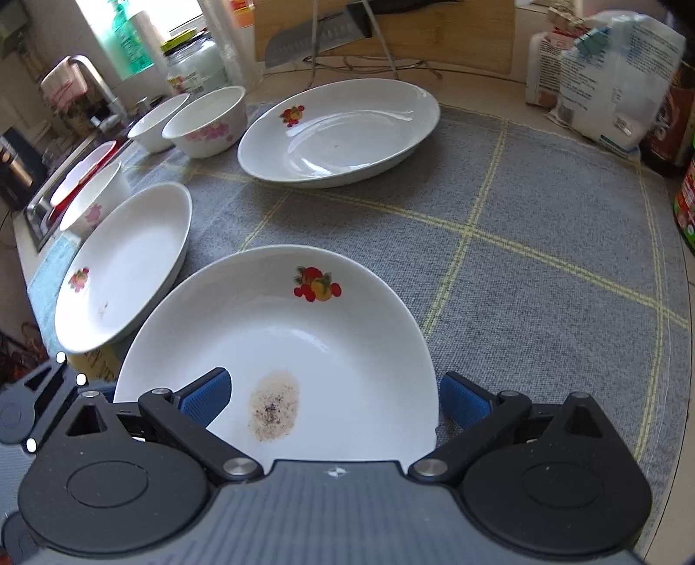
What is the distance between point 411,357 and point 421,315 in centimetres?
4.6

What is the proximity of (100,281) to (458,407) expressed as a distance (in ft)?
1.07

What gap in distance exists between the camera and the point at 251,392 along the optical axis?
16.6 cm

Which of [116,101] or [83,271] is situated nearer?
[83,271]

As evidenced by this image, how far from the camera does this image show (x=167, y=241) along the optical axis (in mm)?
256

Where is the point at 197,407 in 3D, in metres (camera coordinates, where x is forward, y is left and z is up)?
(0.103, 0.049, -0.039)

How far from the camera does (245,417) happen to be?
0.523 feet

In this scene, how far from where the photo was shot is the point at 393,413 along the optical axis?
131 millimetres

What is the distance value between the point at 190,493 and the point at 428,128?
0.25 metres

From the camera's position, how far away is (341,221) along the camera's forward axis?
8.76 inches

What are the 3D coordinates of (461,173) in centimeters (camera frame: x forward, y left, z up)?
(22.0, -9.5, 9.5)

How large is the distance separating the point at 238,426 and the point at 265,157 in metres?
0.22

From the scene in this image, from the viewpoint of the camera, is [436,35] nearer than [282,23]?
Yes

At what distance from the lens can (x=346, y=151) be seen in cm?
26.0

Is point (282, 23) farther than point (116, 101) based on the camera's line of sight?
No

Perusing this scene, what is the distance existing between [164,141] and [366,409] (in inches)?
17.31

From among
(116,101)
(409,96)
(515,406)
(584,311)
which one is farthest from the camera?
(116,101)

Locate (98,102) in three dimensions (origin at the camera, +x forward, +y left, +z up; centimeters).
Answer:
(72.3, 80.8, 66.6)

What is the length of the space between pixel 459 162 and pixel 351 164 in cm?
8.7

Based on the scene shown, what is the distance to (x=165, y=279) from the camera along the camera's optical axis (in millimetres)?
196

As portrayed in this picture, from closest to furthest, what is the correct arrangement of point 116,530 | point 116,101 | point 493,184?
point 116,530 → point 493,184 → point 116,101

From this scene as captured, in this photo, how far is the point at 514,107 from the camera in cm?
26.0

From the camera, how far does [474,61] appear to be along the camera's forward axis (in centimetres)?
22.1
